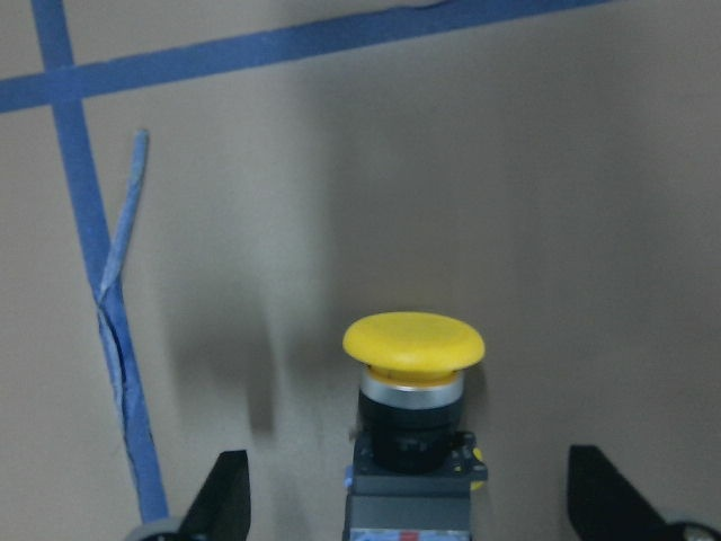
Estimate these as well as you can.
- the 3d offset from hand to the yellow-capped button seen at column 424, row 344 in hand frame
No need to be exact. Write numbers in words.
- Zero centimetres to the right, four centimetres up, two centimetres back
